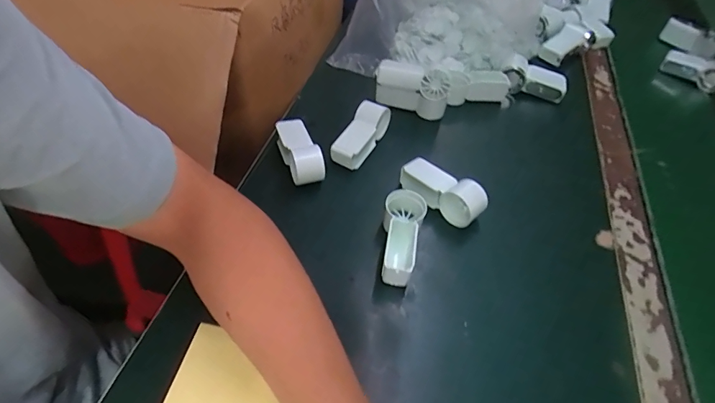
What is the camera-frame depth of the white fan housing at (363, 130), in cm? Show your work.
Edge pixels: (382, 105), (340, 165)
True size across the line of sight ≈ 8.7 cm
Size in pixels = √((382 − 340)² + (165 − 105)²) = 73 px
Focal length ≈ 420 px
Depth = focal length × true size / size in pixels = 420 × 8.7 / 73 = 50.1 cm
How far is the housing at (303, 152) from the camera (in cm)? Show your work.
Edge pixels: (289, 119), (313, 182)
True size across the line of sight ≈ 7.7 cm
Size in pixels = √((313 − 289)² + (182 − 119)²) = 67 px
Depth = focal length × true size / size in pixels = 420 × 7.7 / 67 = 48.3 cm
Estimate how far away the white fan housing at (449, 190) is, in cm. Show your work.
Edge pixels: (408, 162), (479, 215)
True size across the line of sight ≈ 9.4 cm
Size in pixels = √((479 − 408)² + (215 − 162)²) = 89 px
Depth = focal length × true size / size in pixels = 420 × 9.4 / 89 = 44.4 cm
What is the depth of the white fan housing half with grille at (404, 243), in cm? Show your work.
Edge pixels: (407, 189), (398, 287)
True size across the line of sight ≈ 9.6 cm
Size in pixels = √((407 − 398)² + (287 − 189)²) = 98 px
Depth = focal length × true size / size in pixels = 420 × 9.6 / 98 = 41.1 cm
